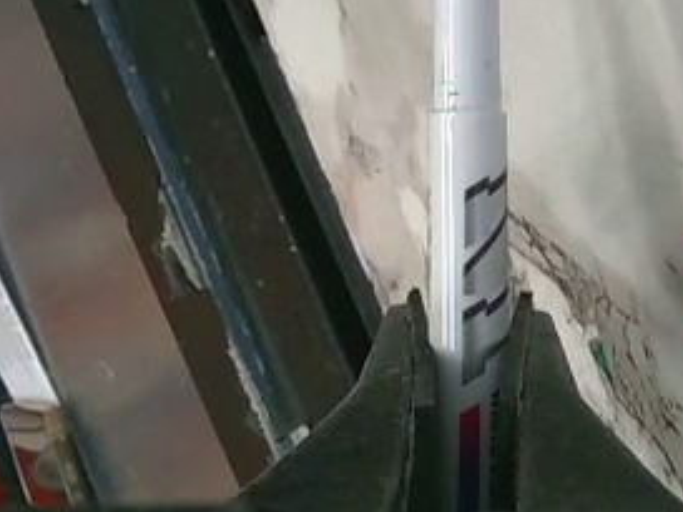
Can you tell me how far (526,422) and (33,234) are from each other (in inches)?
18.18

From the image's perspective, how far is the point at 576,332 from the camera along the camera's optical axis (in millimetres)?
176

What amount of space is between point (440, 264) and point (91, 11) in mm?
238

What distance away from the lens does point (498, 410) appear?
0.339ft

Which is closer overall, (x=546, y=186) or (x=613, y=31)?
(x=613, y=31)

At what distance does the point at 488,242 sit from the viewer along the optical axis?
0.119 m

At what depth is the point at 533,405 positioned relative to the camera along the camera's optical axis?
0.328ft

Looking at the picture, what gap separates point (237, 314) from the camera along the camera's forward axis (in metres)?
0.319

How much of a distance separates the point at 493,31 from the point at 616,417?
8.5 centimetres

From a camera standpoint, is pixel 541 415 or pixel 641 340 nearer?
pixel 541 415

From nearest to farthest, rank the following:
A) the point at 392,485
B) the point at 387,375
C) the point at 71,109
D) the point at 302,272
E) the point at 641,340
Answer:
1. the point at 392,485
2. the point at 387,375
3. the point at 641,340
4. the point at 302,272
5. the point at 71,109

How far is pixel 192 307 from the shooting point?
1.143ft

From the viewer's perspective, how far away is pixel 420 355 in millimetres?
119

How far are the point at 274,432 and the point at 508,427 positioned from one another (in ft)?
0.767

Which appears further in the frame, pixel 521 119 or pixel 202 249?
pixel 202 249

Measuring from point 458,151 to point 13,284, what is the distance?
1.782 ft

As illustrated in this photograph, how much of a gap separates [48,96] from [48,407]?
27.6 cm

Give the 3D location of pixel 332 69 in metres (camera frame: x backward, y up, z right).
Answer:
(-0.217, 0.041, -0.002)

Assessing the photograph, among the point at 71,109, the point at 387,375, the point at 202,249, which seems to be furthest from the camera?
the point at 71,109

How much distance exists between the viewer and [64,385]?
600 mm

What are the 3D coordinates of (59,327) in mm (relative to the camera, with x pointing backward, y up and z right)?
(-555, -37, -145)

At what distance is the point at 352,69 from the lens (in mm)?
209

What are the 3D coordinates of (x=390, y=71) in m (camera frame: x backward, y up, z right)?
(-0.197, 0.037, 0.010)
